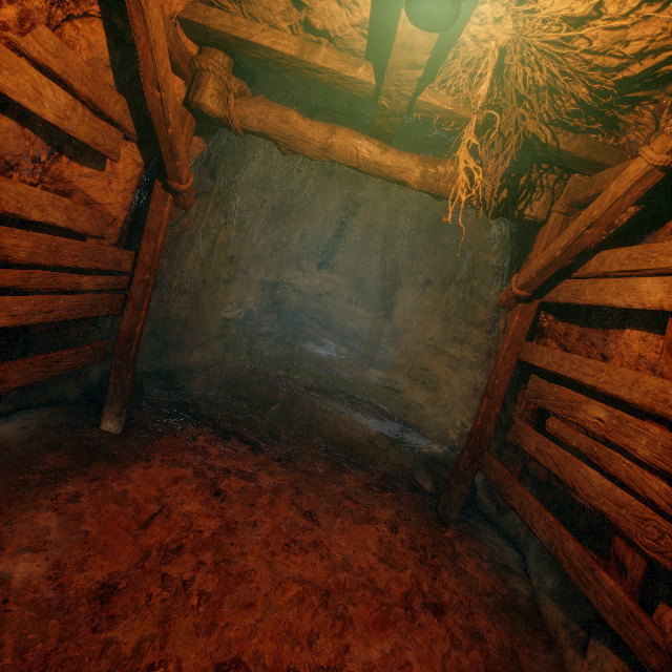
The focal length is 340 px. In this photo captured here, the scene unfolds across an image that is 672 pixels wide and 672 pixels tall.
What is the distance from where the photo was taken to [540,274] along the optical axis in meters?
3.38

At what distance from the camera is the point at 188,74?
10.8 ft

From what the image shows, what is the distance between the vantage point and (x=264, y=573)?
8.63ft

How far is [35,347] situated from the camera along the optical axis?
3.66 meters

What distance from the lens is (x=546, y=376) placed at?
155 inches

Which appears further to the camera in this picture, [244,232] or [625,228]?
[244,232]

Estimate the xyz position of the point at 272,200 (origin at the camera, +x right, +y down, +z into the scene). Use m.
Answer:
(-1.69, -3.62, 8.95)

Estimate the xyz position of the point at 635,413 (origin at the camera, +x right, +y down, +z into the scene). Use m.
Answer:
(2.46, 0.63, 2.75)

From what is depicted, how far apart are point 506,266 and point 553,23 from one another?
2.99 meters

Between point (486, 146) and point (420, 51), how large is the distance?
2.97ft

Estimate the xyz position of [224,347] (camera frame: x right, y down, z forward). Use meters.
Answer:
(-2.88, 0.28, 8.65)

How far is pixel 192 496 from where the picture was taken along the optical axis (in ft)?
10.2

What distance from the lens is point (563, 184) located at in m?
3.47

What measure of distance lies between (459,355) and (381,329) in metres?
6.44

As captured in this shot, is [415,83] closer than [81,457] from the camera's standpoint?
Yes

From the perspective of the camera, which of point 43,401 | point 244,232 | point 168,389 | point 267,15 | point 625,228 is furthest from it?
point 244,232

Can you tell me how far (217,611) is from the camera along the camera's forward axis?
7.38ft

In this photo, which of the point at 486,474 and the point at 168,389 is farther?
the point at 168,389

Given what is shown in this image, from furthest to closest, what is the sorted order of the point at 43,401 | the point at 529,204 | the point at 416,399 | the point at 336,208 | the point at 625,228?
the point at 336,208 > the point at 416,399 > the point at 43,401 > the point at 529,204 > the point at 625,228

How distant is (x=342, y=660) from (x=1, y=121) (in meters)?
4.26

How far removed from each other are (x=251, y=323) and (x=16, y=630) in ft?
38.8

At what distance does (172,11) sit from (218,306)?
5.17 metres

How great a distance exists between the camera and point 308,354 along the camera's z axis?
10867 millimetres
